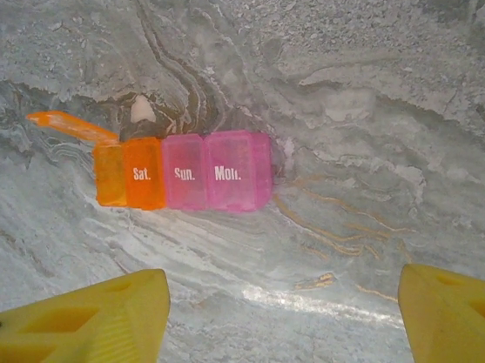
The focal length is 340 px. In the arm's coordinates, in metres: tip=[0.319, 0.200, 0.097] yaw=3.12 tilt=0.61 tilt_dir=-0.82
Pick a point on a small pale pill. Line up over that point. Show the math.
Small pale pill: at (142, 107)
Where the gripper would land: (354, 223)
Offset right in the image ~ -0.134 m
Offset up in the image ~ 0.065 m
Image right, in the arm's axes = (cos(yaw), sin(yaw)) = (cos(3.12), sin(3.12)) = (-1.000, 0.022)
Image up, in the arm's axes = (-sin(yaw), cos(yaw)) = (-0.022, -1.000)
Move = offset right * image right + offset up * image up = -0.134 * (-1.000, 0.022) + 0.065 * (-0.022, -1.000) = (0.133, -0.068) m
New position = tip + move = (0.319, 0.200) + (0.133, -0.068) = (0.452, 0.132) m
Distance to move = sqrt(0.133**2 + (-0.068)**2) = 0.149 m
Lined up before the move (within 0.02 m)? 0.149 >= 0.02, so no
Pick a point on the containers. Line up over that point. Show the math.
Containers: at (185, 171)
Where the gripper would land: (354, 223)
Offset right in the image ~ -0.082 m
Offset up in the image ~ 0.025 m
Image right, in the arm's axes = (cos(yaw), sin(yaw)) = (cos(3.12), sin(3.12)) = (-1.000, 0.022)
Image up, in the arm's axes = (-sin(yaw), cos(yaw)) = (-0.022, -1.000)
Move = offset right * image right + offset up * image up = -0.082 * (-1.000, 0.022) + 0.025 * (-0.022, -1.000) = (0.081, -0.027) m
New position = tip + move = (0.319, 0.200) + (0.081, -0.027) = (0.400, 0.173) m
Distance to move = sqrt(0.081**2 + (-0.027)**2) = 0.085 m
Lined up before the move (within 0.02 m)? 0.085 >= 0.02, so no
